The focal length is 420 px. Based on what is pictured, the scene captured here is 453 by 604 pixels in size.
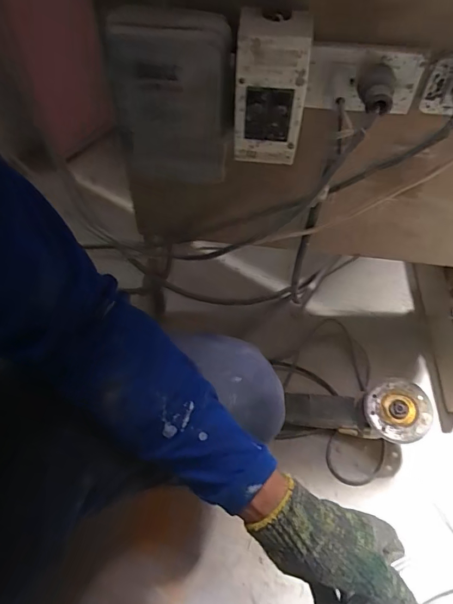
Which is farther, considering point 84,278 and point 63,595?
point 63,595

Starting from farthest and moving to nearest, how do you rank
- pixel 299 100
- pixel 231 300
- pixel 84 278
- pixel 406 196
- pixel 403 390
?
1. pixel 231 300
2. pixel 403 390
3. pixel 406 196
4. pixel 299 100
5. pixel 84 278

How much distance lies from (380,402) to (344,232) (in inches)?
11.04

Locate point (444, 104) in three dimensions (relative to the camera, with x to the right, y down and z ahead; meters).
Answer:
(0.241, -0.219, 0.469)

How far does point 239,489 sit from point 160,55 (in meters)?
0.409

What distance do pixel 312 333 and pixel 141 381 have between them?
0.543m

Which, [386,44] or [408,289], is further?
[408,289]

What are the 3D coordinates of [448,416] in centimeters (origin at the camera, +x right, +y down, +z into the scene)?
(40.1, 20.7, 76.7)

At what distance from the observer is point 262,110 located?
43.0 cm

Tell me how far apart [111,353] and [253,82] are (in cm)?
28.8

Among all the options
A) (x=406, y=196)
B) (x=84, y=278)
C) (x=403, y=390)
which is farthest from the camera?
(x=403, y=390)

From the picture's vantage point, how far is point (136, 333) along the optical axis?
0.371m

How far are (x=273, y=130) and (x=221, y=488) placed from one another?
0.355 metres

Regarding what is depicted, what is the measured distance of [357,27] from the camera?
0.426 m

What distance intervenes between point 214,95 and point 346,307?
1.907 feet

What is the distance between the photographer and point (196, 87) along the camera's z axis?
1.429 ft

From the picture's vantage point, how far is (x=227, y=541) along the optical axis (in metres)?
0.659

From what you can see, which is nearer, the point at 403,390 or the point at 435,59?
the point at 435,59

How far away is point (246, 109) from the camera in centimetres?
43.4

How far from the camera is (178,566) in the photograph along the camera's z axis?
64.5cm

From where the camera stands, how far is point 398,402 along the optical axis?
2.228ft

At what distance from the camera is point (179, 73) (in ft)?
1.400

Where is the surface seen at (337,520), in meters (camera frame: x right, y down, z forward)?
(0.093, 0.183, 0.356)
